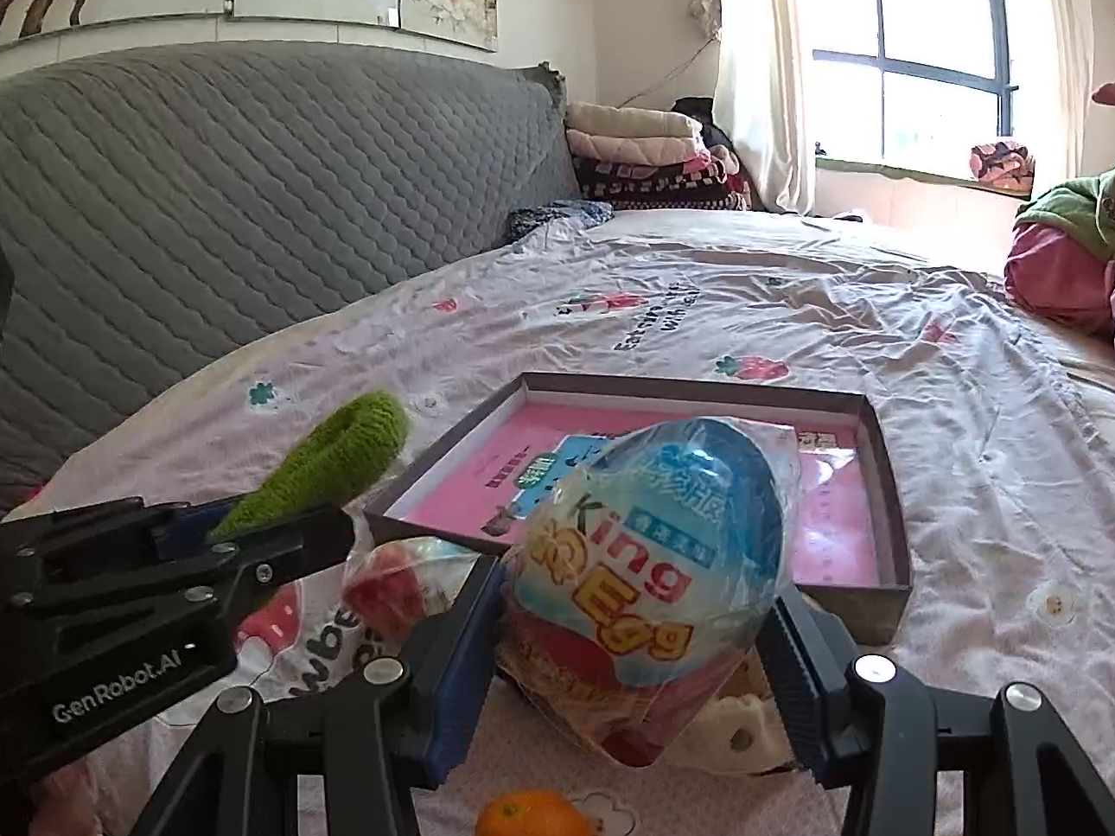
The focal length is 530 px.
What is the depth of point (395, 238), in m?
1.003
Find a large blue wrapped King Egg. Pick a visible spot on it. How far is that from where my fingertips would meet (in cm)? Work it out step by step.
Where the fingertips would meet: at (636, 575), depth ≈ 12.9 cm
Large blue wrapped King Egg: at (653, 570), depth ≈ 8.6 cm
Forward = object depth - fingertip depth = 8.6 - 12.9 = -4.3 cm
Right of the fingertips ≈ 0.2 cm
Down from the fingertips ≈ -1.3 cm
Total distance = √(forward² + right² + down²) = √((-4.3)² + 0.2² + (-1.3)²) = 4.5 cm
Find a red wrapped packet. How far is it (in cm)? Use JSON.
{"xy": [392, 578], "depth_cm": 21.5}
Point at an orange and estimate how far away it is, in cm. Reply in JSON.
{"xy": [532, 834], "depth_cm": 13.5}
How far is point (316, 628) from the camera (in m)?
0.238
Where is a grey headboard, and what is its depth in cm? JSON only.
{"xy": [248, 206], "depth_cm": 64.9}
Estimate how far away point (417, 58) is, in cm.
105.0
